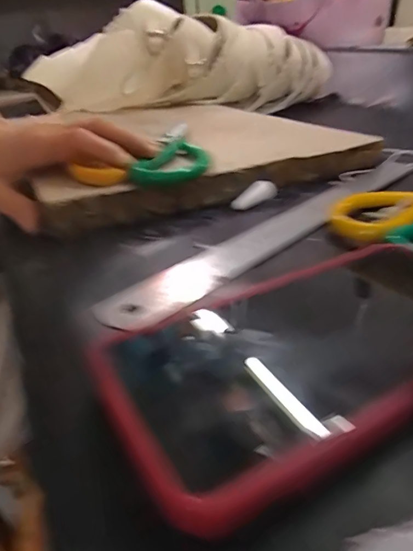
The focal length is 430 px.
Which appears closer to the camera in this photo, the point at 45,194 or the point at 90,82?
the point at 45,194

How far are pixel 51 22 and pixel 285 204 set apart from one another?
1.116 metres

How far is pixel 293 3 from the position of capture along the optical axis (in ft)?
3.042

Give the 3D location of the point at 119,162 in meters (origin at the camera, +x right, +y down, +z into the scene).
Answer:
(-0.060, -0.078, 0.294)

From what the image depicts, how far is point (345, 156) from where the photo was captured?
373mm

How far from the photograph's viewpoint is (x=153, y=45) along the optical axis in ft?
1.835

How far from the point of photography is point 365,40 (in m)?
0.918

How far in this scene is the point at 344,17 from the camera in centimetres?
96.2

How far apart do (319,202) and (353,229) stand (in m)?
0.073

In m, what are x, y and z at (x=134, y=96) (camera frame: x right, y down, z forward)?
(-0.104, -0.259, 0.615)

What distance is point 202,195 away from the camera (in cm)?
32.1

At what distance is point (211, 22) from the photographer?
2.004ft

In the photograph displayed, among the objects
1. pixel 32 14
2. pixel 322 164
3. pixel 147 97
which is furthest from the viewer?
pixel 32 14

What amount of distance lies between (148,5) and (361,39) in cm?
55.6

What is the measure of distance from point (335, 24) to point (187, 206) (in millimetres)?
898

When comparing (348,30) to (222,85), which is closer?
(222,85)

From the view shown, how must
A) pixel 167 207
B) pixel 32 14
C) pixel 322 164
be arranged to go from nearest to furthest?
pixel 167 207 < pixel 322 164 < pixel 32 14

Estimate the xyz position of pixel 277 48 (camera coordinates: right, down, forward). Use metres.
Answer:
(0.110, -0.353, 0.662)

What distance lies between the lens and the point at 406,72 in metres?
0.817

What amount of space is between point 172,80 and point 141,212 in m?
0.365

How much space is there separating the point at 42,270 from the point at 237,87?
19.22 inches

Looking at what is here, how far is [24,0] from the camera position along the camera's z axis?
111.2cm
